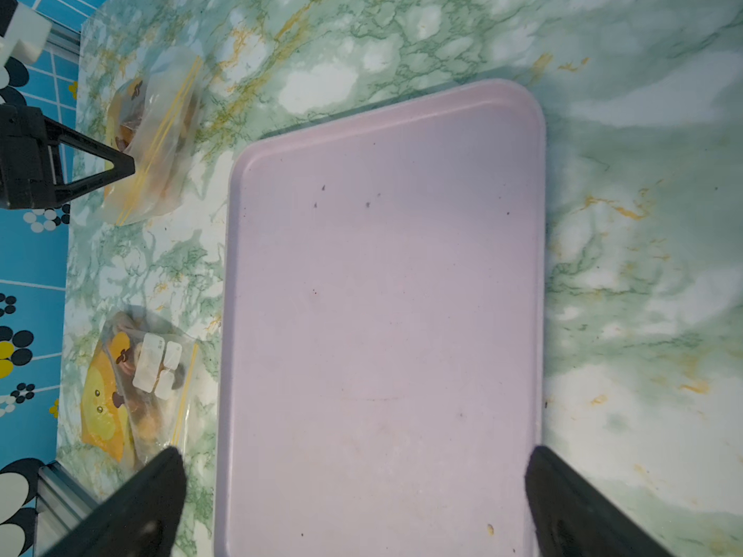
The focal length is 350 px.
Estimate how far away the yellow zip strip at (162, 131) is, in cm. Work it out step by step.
Real size ~ 22.8 cm
Opposite edges: (117, 225), (199, 57)
Apparent size = sqrt((199 - 117)**2 + (225 - 57)**2) = 187 px
Depth = focal length * real size / apparent size = 350 * 22.8 / 187 = 42.7 cm
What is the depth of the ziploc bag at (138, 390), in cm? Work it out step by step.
Real size ~ 17.3 cm
Opposite edges: (124, 470), (151, 318)
Apparent size = sqrt((151 - 124)**2 + (470 - 318)**2) = 154 px
Depth = focal length * real size / apparent size = 350 * 17.3 / 154 = 39.3 cm
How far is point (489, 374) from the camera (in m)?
0.205
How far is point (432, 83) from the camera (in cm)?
23.7
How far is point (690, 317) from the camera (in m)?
0.162
